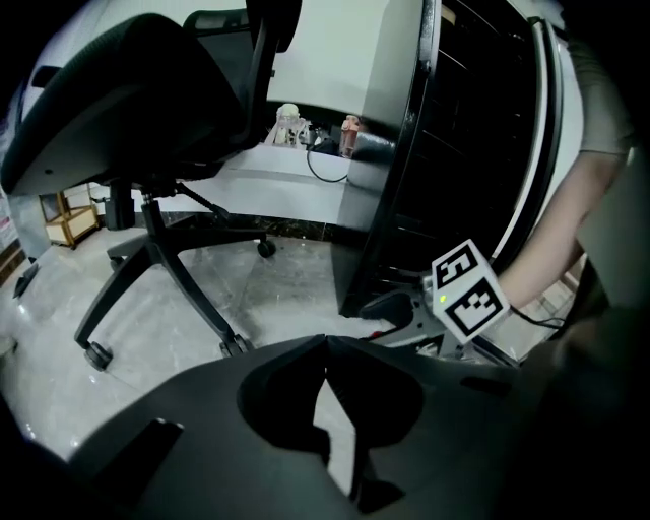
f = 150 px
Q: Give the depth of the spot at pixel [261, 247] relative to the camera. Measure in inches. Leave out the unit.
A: 22.1
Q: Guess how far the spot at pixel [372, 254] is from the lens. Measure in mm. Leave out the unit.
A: 314
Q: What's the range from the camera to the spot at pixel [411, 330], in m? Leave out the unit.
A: 0.160
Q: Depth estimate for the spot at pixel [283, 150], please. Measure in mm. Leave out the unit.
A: 509
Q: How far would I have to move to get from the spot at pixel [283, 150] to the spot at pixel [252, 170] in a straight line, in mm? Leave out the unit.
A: 153
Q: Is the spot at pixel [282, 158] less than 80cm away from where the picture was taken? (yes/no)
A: Yes
